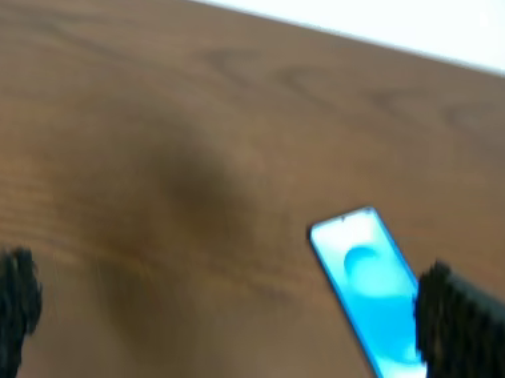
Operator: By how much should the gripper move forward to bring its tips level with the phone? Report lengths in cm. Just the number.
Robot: 20.8
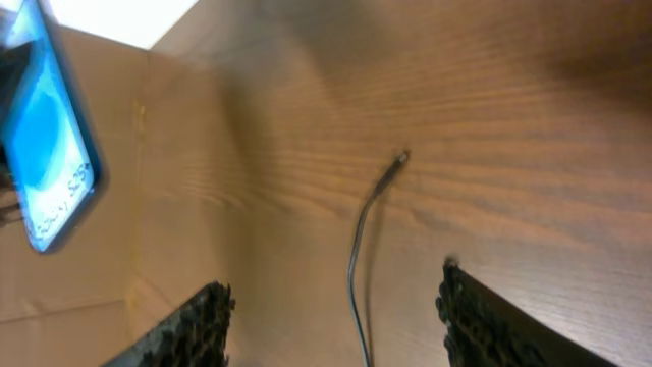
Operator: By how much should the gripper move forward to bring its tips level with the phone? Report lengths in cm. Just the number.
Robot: 10.1
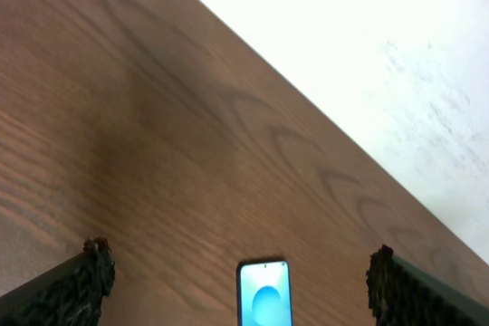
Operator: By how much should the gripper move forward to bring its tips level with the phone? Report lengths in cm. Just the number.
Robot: 19.1
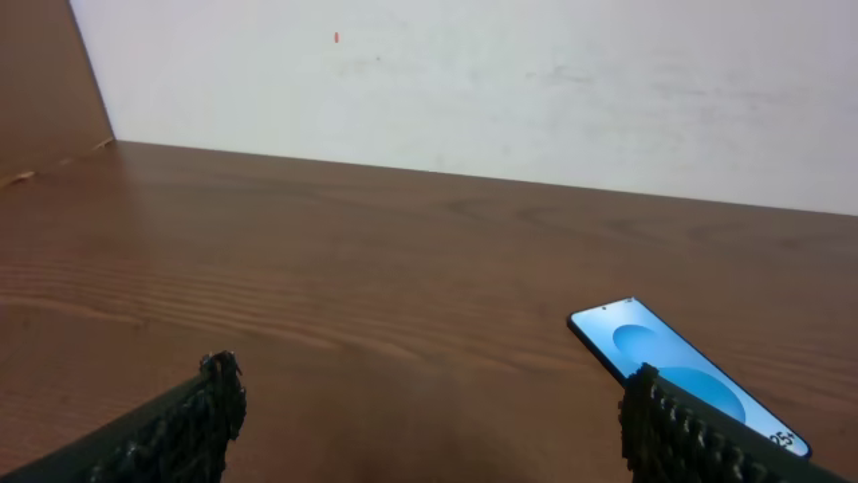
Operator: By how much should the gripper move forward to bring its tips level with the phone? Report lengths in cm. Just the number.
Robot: 20.8
